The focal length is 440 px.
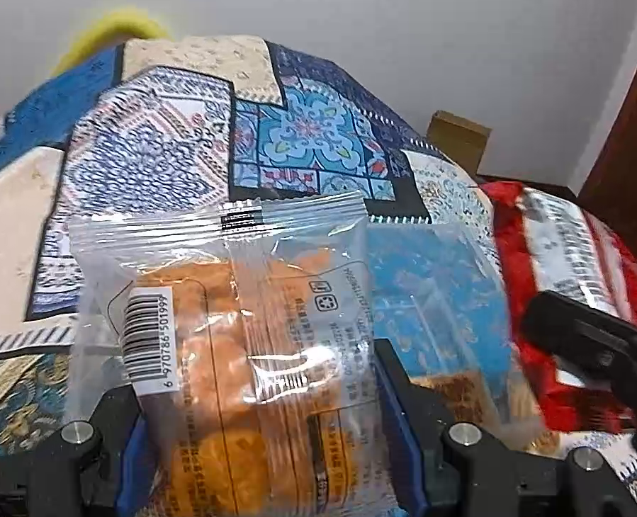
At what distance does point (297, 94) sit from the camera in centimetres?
52.0

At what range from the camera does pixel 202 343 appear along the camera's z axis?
0.282ft

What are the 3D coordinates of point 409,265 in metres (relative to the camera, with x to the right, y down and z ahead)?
(0.081, 0.006, 0.385)

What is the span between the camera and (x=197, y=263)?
100 mm

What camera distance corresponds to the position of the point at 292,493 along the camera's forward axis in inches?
3.30

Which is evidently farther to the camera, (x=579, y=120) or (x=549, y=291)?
(x=579, y=120)

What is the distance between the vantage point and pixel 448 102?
154.2 centimetres

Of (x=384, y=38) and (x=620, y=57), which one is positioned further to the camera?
(x=620, y=57)

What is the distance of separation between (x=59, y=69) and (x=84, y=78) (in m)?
0.871

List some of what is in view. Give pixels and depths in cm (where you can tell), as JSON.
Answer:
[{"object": "clear plastic box", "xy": [436, 292]}, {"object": "patchwork quilt", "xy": [202, 150], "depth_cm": 43.1}]

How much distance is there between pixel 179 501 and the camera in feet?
0.265

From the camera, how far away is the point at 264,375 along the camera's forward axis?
0.087 m

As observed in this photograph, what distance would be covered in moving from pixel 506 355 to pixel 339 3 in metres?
1.229

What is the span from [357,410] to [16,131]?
573 mm

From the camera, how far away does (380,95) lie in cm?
145.5

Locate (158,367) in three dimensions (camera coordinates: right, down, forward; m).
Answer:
(-0.032, 0.023, 0.083)

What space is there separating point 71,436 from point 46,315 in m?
0.234

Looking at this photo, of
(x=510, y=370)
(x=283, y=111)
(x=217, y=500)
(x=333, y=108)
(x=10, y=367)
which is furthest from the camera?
(x=333, y=108)
